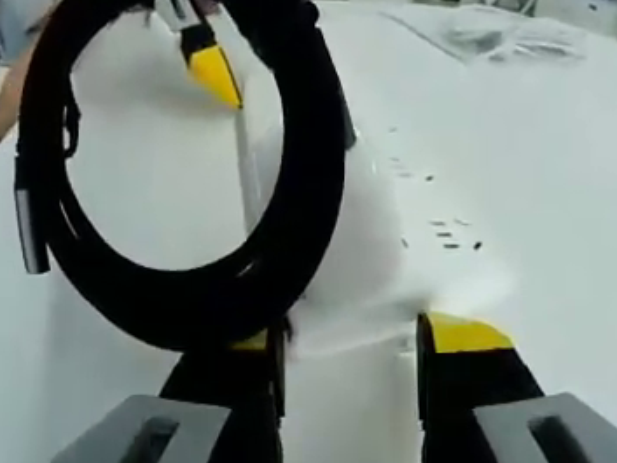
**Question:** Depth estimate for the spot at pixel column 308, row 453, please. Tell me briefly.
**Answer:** Around 11.1 cm.

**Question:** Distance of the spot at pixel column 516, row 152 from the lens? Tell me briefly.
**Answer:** Roughly 23.1 cm.

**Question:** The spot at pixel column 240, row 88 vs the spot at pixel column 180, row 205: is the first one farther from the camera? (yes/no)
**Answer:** Yes

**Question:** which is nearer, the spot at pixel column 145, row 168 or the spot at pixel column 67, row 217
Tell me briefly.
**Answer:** The spot at pixel column 67, row 217.

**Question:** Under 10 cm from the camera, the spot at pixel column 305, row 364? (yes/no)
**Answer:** No

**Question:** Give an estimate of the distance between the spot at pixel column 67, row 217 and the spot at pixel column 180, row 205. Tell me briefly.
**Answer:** Estimated: 10.5 cm.

